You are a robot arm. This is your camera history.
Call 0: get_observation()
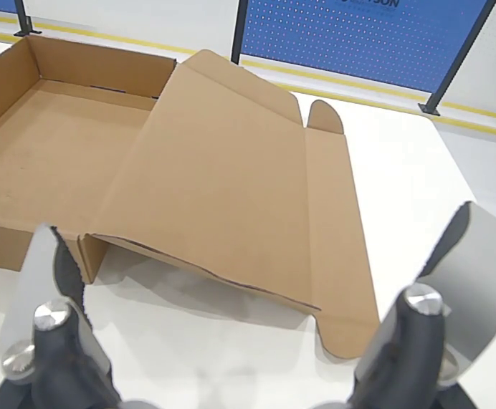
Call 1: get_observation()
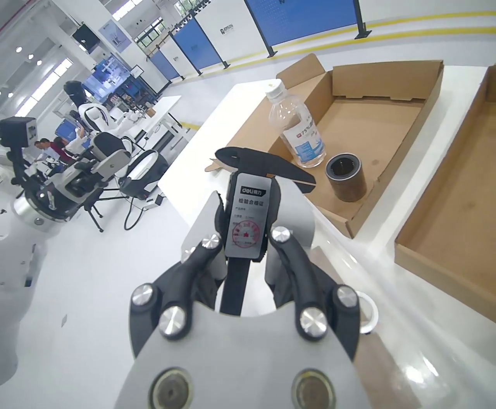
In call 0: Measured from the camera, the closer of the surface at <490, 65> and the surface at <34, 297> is the surface at <34, 297>.
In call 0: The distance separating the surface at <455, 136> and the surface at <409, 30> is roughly 75 centimetres.
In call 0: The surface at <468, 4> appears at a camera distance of 204 centimetres.
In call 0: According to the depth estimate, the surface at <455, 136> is 226 centimetres from the camera.
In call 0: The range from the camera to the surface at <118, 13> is 226 centimetres.
